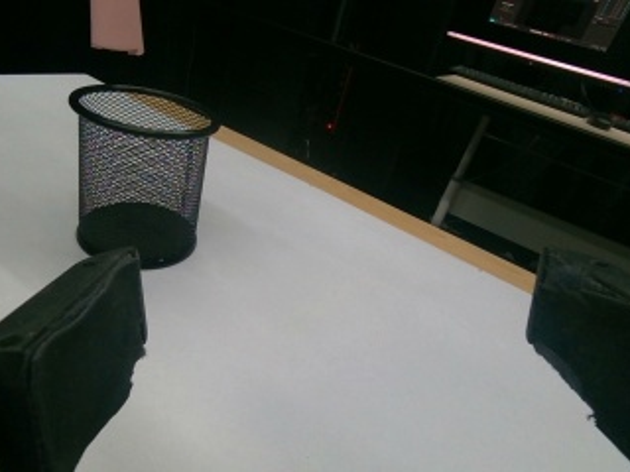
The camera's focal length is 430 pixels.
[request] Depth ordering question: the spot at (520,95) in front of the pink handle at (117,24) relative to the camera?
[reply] nope
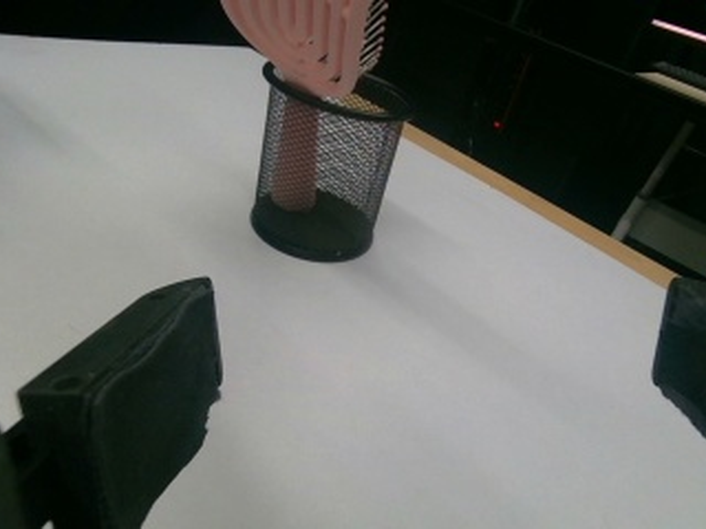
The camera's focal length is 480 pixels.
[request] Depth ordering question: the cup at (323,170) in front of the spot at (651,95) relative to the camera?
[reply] yep
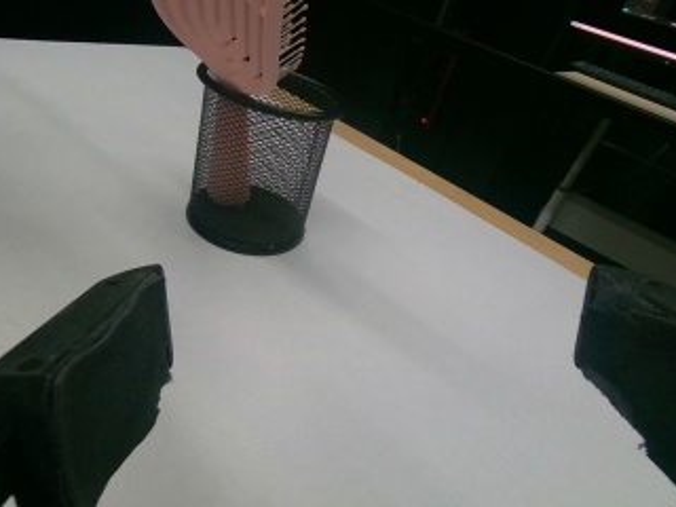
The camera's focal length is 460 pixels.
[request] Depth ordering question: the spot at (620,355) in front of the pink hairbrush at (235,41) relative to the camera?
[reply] yep
